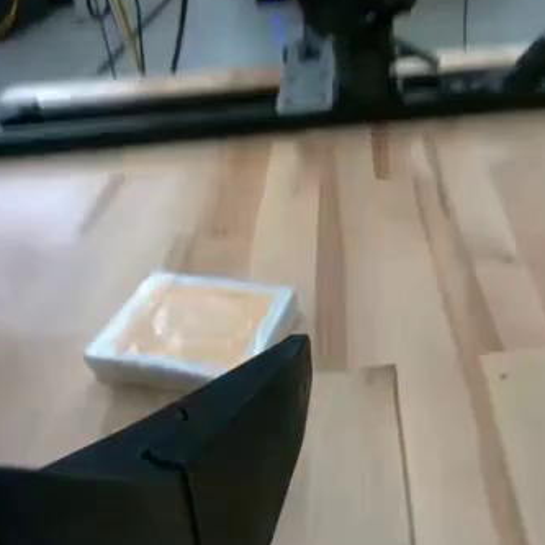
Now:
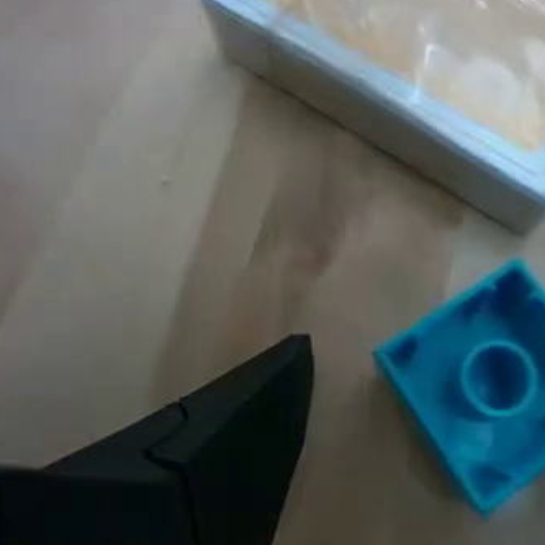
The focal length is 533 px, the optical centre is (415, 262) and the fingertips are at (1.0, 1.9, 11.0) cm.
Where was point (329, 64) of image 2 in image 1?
[144, 363]
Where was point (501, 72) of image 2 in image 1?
[218, 342]
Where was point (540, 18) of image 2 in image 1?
[233, 316]
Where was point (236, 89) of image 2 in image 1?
[109, 393]
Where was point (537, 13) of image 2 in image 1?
[231, 314]
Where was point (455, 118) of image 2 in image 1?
[200, 366]
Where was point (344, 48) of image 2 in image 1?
[150, 354]
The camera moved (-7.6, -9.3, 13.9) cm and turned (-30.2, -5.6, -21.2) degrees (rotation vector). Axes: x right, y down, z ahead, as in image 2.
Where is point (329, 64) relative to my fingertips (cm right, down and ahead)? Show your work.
In image 1: (144, 363)
Lens distortion: small
Without the rotation = (144, 363) rotated by (30.2, 5.6, 21.2) degrees = (221, -22)
Parallax in x = 221 - 329 = -108 px
Pixels from centre = 221 - 415 = -194 px
Depth = (focal length * move right - pixels from centre * move ahead) / parallax = (533 * (-7.6) - (-194) * 13.9) / (-108) = (-4050.8 - (-2696.6)) / (-108) = -1354.2 / (-108) = 12.5 cm
Right of the camera = (x - centre x) * depth / focal length = (329 - 415) * 12.5 / 533 = -2.0 cm
Down from the camera = (y - centre y) * depth / focal length = (64 - 262) * 12.5 / 533 = -4.6 cm
From the fingertips = (right, down, depth) - fingertips = (-2.0, -4.6, 12.5) - (1.0, 1.9, 11.0) = (-3.0, -6.5, 1.5) cm
Would closing now pinch that exact spot? no
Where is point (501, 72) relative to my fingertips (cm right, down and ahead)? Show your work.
In image 1: (218, 342)
Lens distortion: small
Without the rotation = (218, 342) rotated by (30.2, 5.6, 21.2) degrees = (298, -17)
Parallax in x = 298 - 501 = -203 px
Pixels from centre = 298 - 415 = -117 px
Depth = (focal length * move right - pixels from centre * move ahead) / parallax = (533 * (-7.6) - (-117) * 13.9) / (-203) = (-4050.8 - (-1626.3)) / (-203) = -2424.5 / (-203) = 11.9 cm
Right of the camera = (x - centre x) * depth / focal length = (501 - 415) * 11.9 / 533 = 1.9 cm
Down from the camera = (y - centre y) * depth / focal length = (72 - 262) * 11.9 / 533 = -4.2 cm
From the fingertips = (right, down, depth) - fingertips = (1.9, -4.2, 11.9) - (1.0, 1.9, 11.0) = (0.9, -6.1, 0.9) cm
Would closing now pinch that exact spot? no
